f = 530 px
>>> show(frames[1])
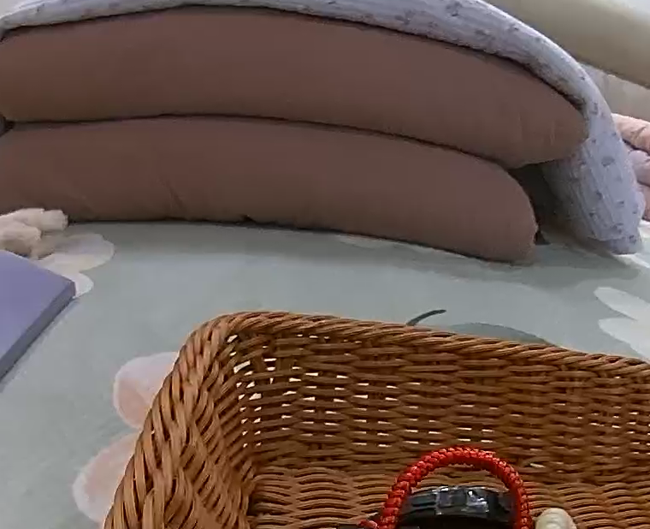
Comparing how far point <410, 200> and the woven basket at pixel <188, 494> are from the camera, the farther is point <410, 200>.
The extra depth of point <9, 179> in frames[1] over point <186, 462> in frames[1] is 33.7 cm.
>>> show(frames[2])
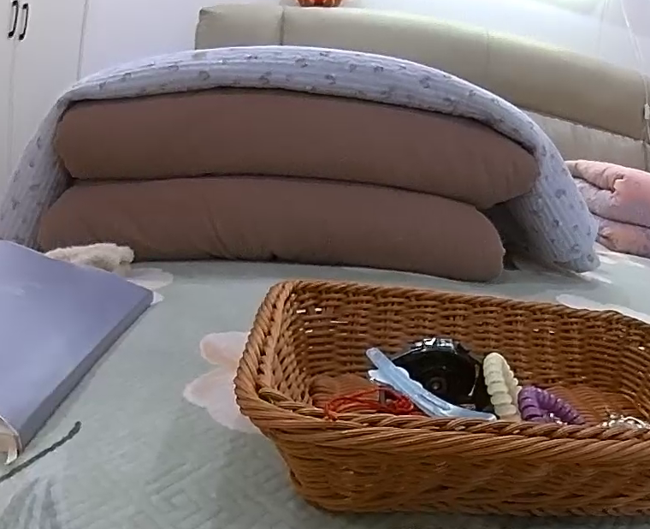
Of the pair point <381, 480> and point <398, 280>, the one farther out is point <398, 280>.
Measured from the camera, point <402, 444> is 17.7 cm away.
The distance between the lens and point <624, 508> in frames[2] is 21.3 cm.
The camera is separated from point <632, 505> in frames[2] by 21.2 cm.
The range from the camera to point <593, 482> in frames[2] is 20.0 cm.
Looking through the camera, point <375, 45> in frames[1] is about 48.9 cm away.
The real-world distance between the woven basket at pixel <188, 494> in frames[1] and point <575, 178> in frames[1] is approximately 57.7 cm.
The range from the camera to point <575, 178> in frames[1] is 57.7 cm.
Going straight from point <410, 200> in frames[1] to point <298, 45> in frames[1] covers 18.9 cm.
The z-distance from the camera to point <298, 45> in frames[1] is 47.9 cm.
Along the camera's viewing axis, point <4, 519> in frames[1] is 17.5 cm out.
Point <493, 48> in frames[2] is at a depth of 164.0 cm.
